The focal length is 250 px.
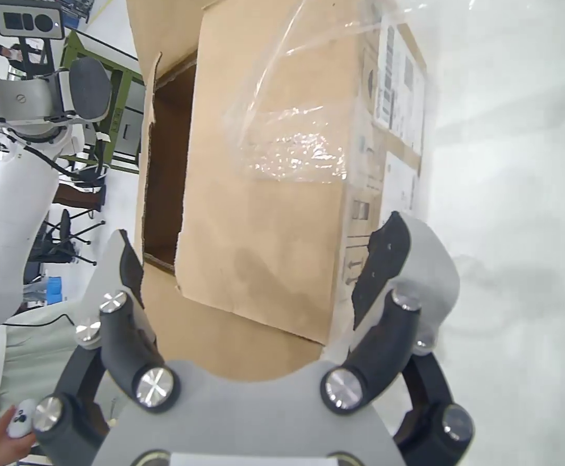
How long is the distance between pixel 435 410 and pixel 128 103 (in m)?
2.001

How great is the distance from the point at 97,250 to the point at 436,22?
3.650 m

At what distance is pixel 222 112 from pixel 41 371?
0.775m

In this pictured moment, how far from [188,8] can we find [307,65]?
0.148 meters

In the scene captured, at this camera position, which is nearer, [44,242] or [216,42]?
[216,42]

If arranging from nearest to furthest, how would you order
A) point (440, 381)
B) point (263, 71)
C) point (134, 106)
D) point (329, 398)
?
1. point (329, 398)
2. point (440, 381)
3. point (263, 71)
4. point (134, 106)

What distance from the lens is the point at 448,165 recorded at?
0.239 meters

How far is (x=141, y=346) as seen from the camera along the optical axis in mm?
66

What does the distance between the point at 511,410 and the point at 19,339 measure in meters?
0.897

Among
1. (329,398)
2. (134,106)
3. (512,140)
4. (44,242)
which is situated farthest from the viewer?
(44,242)

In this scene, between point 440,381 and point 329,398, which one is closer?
point 329,398

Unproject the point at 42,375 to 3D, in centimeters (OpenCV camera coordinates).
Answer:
(-58.1, 35.2, 53.4)

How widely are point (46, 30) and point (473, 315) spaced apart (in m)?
0.515

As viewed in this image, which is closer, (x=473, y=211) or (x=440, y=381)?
(x=440, y=381)

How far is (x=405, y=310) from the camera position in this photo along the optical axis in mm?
71

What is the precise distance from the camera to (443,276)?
0.261ft

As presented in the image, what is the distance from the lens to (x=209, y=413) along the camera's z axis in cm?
5.3

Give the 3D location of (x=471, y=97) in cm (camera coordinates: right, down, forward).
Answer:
(17.5, -12.5, 22.4)

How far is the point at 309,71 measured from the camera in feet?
0.475

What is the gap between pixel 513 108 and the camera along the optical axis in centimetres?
20.4

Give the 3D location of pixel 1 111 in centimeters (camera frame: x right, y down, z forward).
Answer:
(-27.2, -11.7, 19.2)

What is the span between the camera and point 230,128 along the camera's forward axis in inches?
7.12

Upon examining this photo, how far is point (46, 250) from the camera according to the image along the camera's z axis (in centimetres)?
268.1
